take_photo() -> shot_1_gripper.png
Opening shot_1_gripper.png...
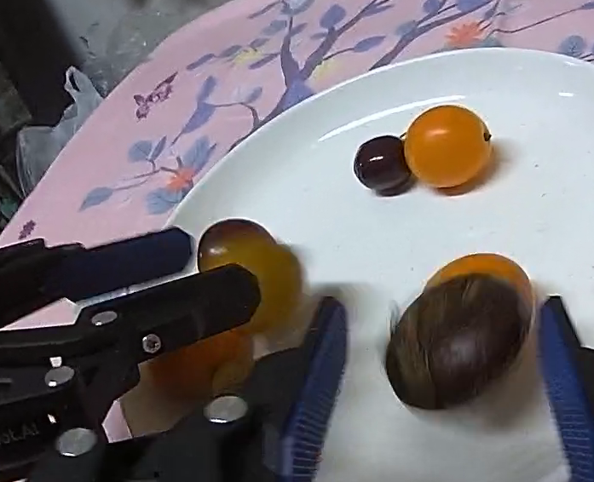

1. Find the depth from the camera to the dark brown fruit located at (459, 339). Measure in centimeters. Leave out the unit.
12.6
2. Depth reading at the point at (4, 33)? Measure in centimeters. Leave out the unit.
132.5
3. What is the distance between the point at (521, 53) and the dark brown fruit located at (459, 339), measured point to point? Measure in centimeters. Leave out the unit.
17.7
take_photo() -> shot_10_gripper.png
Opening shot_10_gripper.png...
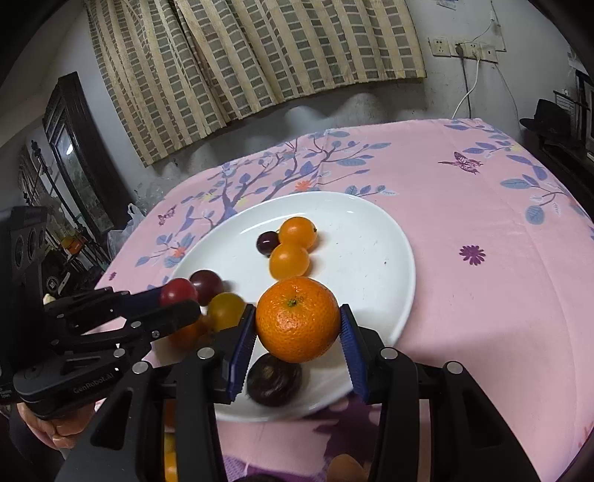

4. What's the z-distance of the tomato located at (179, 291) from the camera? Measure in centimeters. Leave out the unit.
16.8
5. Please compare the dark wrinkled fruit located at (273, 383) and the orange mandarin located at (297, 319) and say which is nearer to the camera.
orange mandarin
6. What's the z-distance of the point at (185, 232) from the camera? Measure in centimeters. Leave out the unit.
38.1
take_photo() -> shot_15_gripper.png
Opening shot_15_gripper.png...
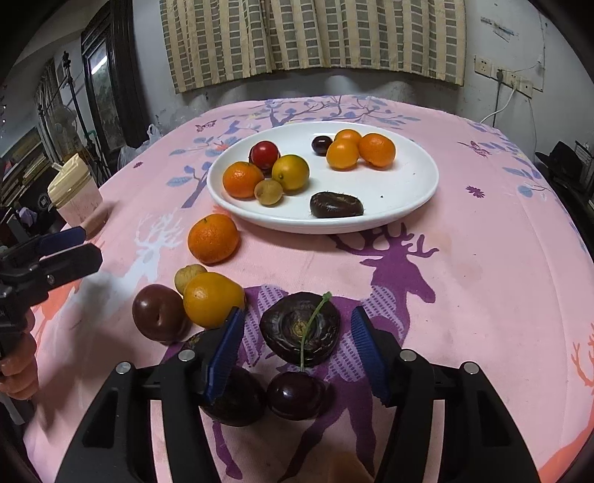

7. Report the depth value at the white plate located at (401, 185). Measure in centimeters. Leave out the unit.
22.6
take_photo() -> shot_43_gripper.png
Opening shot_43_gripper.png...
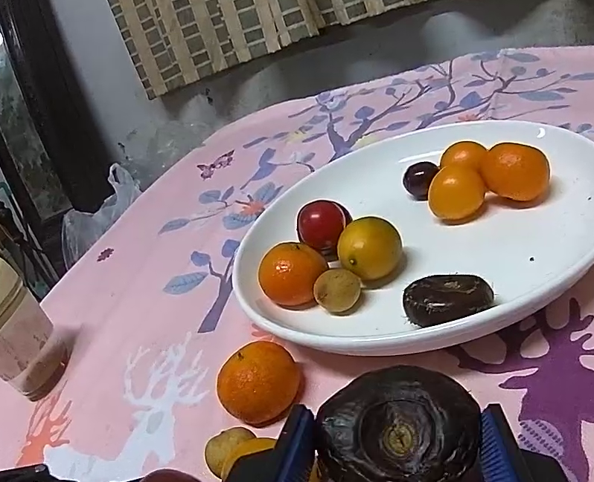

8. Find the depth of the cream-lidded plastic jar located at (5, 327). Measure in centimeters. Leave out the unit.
33.3
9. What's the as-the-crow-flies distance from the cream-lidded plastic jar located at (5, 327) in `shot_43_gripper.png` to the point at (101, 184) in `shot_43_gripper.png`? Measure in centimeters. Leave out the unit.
138.5
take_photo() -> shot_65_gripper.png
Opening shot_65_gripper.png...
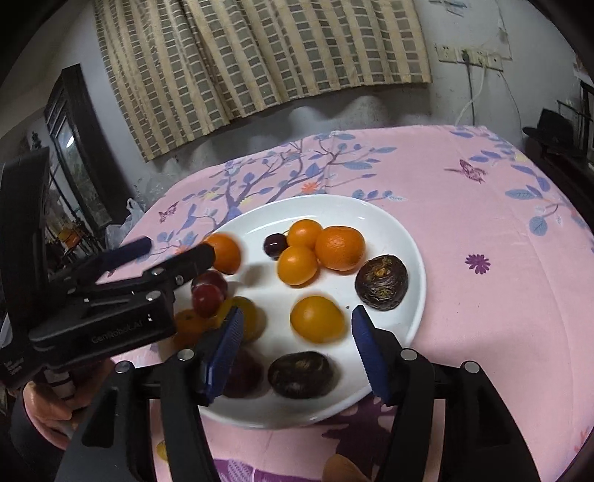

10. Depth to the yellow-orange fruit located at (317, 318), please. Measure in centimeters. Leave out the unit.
15.4
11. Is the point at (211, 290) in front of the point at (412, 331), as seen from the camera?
No.
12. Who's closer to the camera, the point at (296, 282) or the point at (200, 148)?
point at (296, 282)
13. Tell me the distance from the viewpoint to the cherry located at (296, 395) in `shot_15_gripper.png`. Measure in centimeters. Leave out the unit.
9.6
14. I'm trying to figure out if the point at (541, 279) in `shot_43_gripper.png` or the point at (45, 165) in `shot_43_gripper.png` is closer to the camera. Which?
point at (541, 279) in `shot_43_gripper.png`
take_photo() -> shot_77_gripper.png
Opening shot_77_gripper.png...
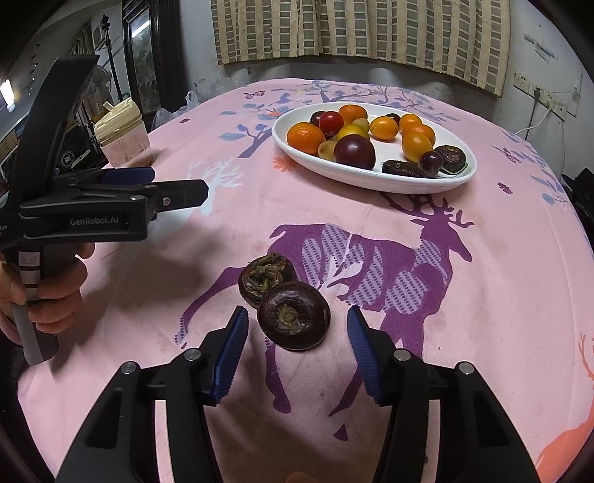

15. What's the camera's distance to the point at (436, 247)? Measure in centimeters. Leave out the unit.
15.8
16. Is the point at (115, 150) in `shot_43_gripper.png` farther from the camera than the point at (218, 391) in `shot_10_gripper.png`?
Yes.
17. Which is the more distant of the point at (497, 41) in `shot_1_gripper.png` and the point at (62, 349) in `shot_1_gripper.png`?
point at (497, 41) in `shot_1_gripper.png`
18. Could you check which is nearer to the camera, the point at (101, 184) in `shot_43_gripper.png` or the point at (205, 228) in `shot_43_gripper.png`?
point at (205, 228) in `shot_43_gripper.png`
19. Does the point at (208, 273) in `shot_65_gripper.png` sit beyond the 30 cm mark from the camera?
No.
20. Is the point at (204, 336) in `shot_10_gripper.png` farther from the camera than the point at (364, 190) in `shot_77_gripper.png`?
No.
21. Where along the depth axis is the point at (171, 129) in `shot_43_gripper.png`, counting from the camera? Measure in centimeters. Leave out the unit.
133.3
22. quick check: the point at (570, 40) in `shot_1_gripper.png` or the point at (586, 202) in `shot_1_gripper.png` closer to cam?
point at (586, 202) in `shot_1_gripper.png`
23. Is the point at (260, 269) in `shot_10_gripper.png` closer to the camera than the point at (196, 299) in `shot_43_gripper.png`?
Yes.
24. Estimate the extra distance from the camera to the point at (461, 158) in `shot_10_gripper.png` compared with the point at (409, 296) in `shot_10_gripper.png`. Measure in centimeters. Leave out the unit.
14.0
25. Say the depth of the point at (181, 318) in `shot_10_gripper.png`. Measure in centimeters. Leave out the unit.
13.5
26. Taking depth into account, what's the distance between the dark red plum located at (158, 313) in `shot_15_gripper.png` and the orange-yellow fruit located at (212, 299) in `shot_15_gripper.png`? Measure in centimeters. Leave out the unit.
4.0
